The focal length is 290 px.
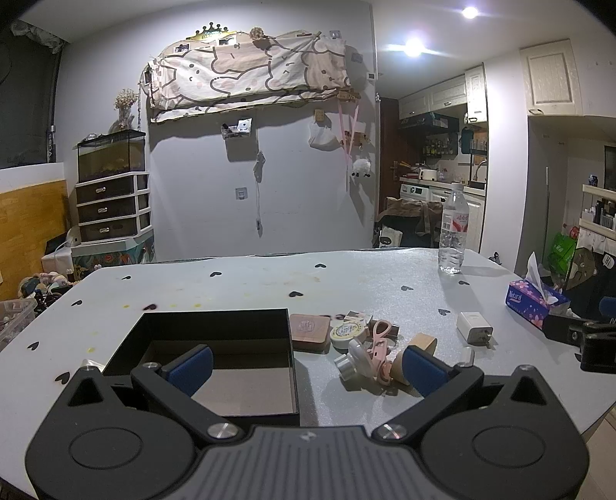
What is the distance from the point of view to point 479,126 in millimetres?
1855

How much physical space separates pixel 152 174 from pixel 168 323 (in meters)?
1.158

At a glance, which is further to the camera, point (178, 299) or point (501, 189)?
point (501, 189)

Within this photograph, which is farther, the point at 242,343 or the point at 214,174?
the point at 214,174

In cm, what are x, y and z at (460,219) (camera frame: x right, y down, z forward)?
(36.5, -14.6, 60.5)

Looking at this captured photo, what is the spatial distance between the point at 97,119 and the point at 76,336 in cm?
128.4

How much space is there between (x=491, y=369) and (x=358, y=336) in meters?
0.196

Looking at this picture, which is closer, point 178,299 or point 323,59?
point 178,299

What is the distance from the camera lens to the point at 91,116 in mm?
975

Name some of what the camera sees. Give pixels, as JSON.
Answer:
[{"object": "open black box", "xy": [216, 346]}]

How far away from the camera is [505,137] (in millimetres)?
1442

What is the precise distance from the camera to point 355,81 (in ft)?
3.675

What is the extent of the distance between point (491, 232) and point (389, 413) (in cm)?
203.0

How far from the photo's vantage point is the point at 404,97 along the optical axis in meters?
2.775

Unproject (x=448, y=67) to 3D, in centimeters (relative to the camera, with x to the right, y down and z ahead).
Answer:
(116.1, -176.0, 165.7)

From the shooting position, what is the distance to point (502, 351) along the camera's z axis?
0.351 metres

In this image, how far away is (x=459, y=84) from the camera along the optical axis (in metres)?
1.800

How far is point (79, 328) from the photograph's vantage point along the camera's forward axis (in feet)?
1.325
